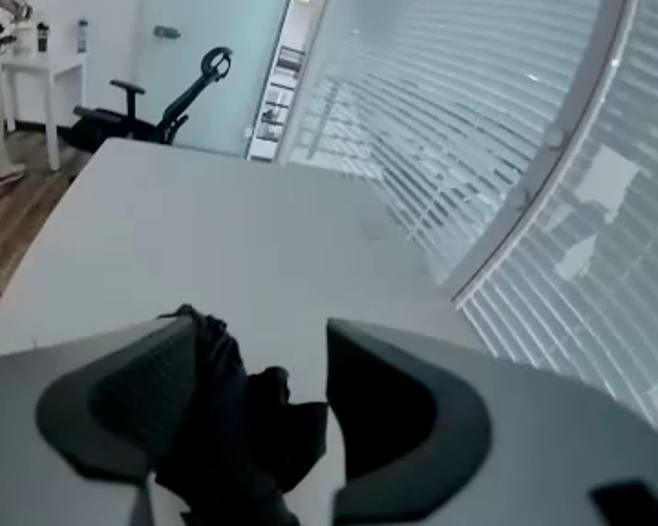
camera depth of the point at (267, 344) ... 27.9 cm
the point at (238, 293) observed depth ... 30.2 cm
3D distance between the point at (509, 157) and the point at (158, 57) ... 184.5 cm
range to the point at (446, 196) ... 53.0 cm
greater camera distance (the point at (509, 157), the point at (158, 57)) ... the point at (158, 57)
